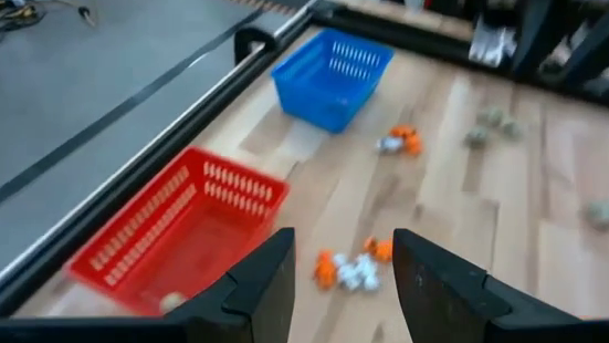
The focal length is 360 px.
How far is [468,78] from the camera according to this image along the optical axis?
1.888 ft

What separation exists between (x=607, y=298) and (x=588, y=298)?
1.9 centimetres

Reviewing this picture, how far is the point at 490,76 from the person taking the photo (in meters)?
0.582

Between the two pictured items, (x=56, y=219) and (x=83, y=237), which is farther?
(x=56, y=219)

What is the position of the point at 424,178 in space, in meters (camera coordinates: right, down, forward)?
(0.143, 0.009, 0.421)

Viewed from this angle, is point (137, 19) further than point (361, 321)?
Yes

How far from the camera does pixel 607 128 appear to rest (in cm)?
50.8

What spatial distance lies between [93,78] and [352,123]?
6.371 feet

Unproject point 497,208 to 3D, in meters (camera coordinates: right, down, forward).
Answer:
(0.218, 0.042, 0.395)

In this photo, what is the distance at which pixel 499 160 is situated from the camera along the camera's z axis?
0.448m

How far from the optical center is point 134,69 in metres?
2.017

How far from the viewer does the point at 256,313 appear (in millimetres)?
60

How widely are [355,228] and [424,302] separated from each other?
0.945 feet

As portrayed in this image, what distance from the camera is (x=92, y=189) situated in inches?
56.99

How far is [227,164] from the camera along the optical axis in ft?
1.125

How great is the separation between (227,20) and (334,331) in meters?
2.509

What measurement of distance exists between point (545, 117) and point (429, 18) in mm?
306

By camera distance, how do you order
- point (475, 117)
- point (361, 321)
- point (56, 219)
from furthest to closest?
1. point (56, 219)
2. point (475, 117)
3. point (361, 321)

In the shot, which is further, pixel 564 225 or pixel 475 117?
pixel 475 117

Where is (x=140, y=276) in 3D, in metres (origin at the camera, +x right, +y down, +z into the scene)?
(-0.144, 0.092, 0.316)

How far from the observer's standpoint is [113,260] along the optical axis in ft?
0.969

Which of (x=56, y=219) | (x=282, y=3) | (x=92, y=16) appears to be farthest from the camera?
(x=282, y=3)

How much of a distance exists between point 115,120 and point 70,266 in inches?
66.04
